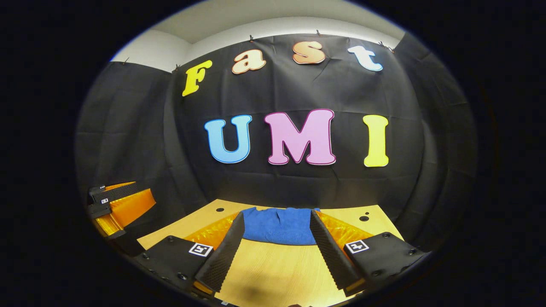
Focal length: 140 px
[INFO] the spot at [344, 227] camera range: 0.096 metres
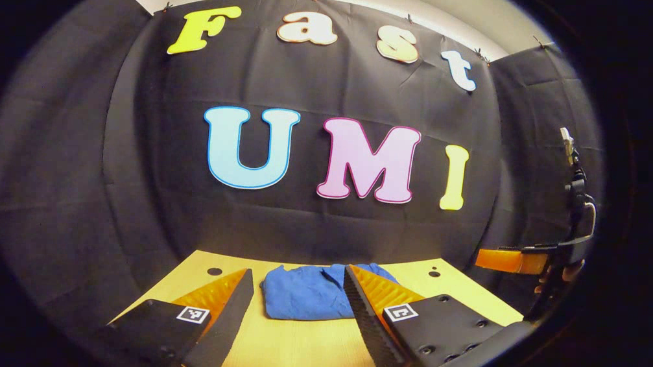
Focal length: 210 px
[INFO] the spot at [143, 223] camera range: 0.594 metres
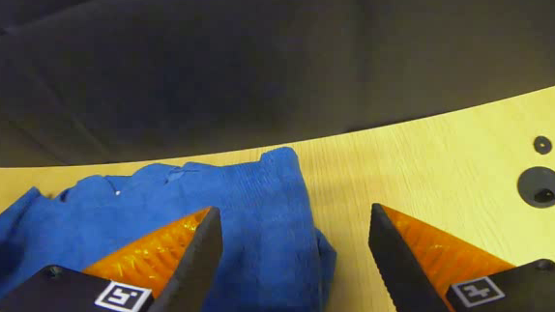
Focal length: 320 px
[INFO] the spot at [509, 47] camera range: 0.232 metres
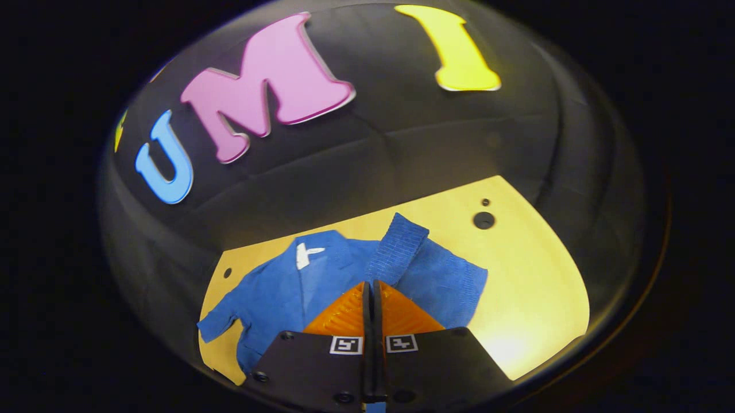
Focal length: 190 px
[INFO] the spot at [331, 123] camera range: 0.308 metres
